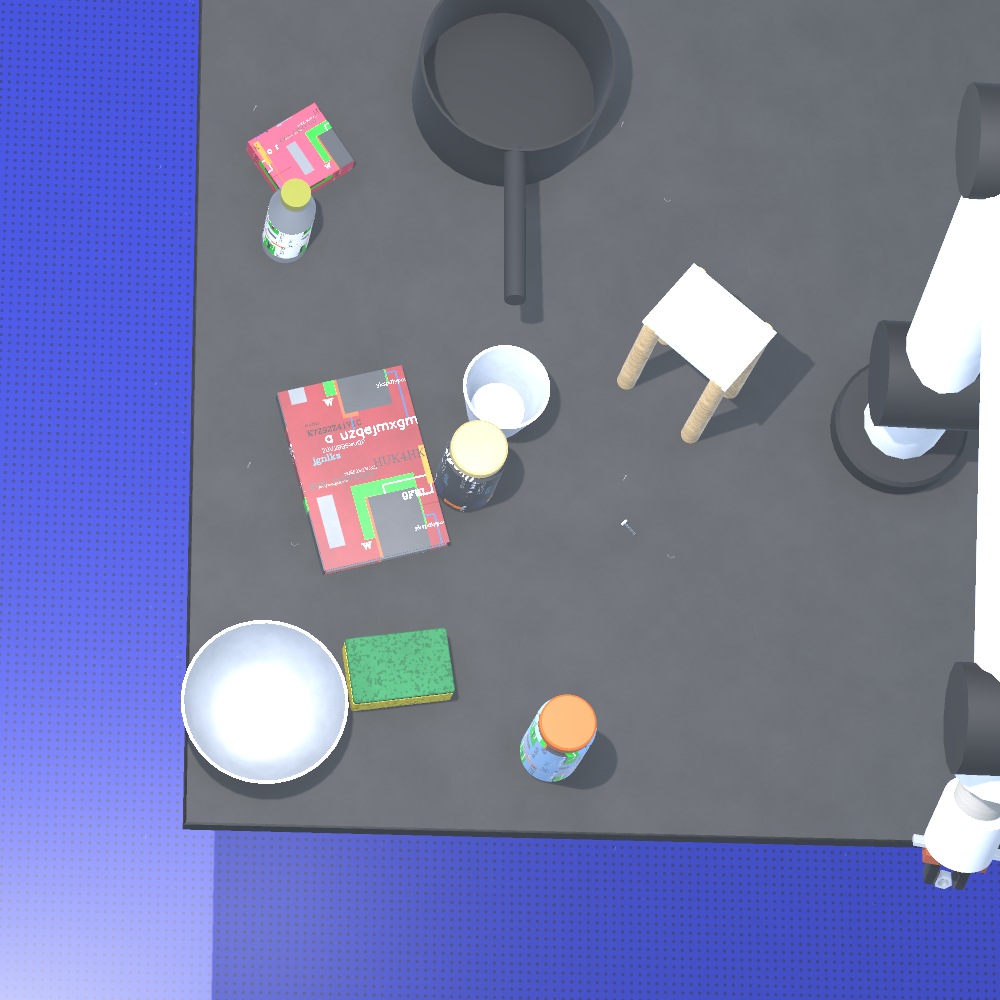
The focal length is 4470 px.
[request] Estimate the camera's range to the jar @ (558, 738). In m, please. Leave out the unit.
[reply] 4.33
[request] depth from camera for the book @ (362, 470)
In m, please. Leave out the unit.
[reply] 4.50
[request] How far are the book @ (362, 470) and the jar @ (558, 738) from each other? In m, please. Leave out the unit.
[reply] 0.37
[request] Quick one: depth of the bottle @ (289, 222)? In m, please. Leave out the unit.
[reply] 4.47
